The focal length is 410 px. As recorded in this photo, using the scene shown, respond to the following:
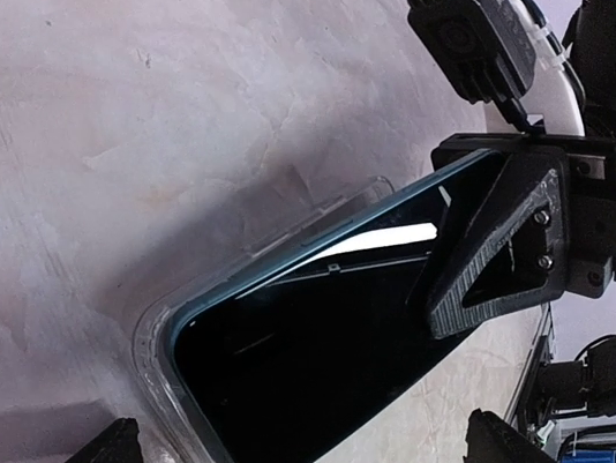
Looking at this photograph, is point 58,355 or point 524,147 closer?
point 58,355

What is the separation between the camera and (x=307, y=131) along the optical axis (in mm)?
181

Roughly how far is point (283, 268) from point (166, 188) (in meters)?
0.046

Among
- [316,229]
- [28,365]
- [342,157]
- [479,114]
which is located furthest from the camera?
[479,114]

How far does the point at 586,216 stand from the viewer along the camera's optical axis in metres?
0.144

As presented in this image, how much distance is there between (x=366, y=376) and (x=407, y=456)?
0.356ft

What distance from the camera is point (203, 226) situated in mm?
129

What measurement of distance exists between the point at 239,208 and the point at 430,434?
0.179 meters

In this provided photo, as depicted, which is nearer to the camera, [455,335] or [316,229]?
[455,335]

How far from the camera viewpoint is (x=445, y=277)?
0.133 m

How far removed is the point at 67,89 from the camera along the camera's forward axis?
9.9cm

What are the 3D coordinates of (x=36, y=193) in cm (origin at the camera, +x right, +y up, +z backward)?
(-7.0, 1.0, -8.9)

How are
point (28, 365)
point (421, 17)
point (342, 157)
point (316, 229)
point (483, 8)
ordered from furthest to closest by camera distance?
point (342, 157) > point (316, 229) > point (421, 17) > point (483, 8) > point (28, 365)

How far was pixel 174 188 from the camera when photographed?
0.123 metres

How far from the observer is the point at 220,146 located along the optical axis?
0.140 meters

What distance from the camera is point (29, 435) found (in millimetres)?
74

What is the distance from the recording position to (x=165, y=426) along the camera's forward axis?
0.339ft

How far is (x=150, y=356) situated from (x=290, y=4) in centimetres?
18.2

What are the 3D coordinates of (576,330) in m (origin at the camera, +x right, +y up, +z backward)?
(0.471, -0.171, -0.593)

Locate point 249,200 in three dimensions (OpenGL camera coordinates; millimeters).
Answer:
(-21, 11, -146)

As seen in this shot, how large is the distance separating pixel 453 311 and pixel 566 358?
0.664m

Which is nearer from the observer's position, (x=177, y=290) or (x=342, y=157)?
(x=177, y=290)

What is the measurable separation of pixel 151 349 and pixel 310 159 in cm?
10.7
